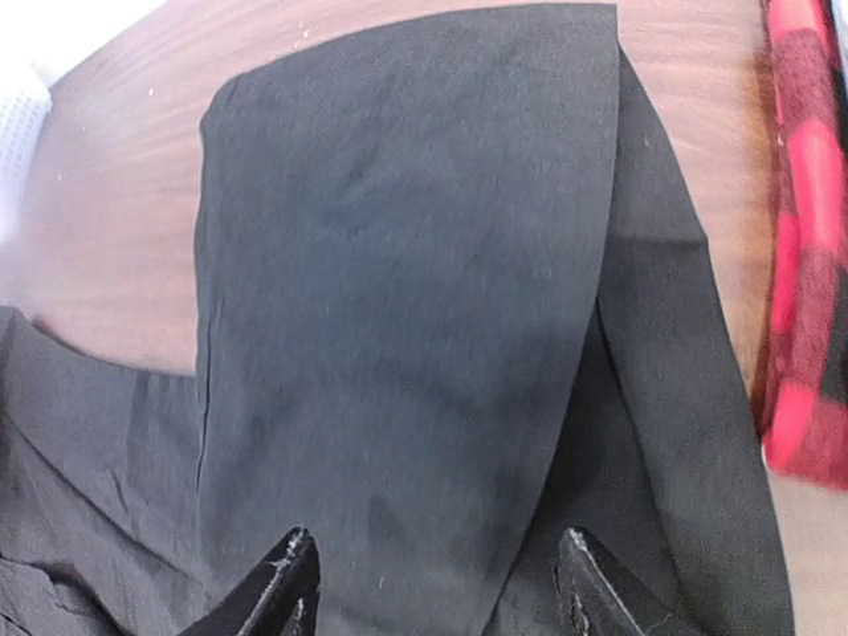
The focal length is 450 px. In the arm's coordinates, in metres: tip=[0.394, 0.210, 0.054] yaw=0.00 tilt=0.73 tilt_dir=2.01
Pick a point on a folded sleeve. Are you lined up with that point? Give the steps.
Folded sleeve: pixel (437, 577)
Going straight down, the gripper lands at: (479, 524)
Offset right in the image: about -0.013 m
Offset up in the image: about -0.018 m
Image right, in the arm's axes = (cos(yaw), sin(yaw)) = (cos(0.00), sin(0.00)) = (1.000, 0.000)
Image up, in the arm's axes = (-sin(yaw), cos(yaw)) = (0.000, 1.000)
Move = offset right * image right + offset up * image up = -0.013 * (1.000, 0.000) + (-0.018) * (0.000, 1.000) = (-0.013, -0.018) m
Goal = tip + move = (0.394, 0.210) + (-0.013, -0.018) = (0.381, 0.192) m
Distance to move = sqrt((-0.013)^2 + (-0.018)^2) = 0.022 m
Lined up (within 0.02 m)? 0.022 >= 0.02, so no
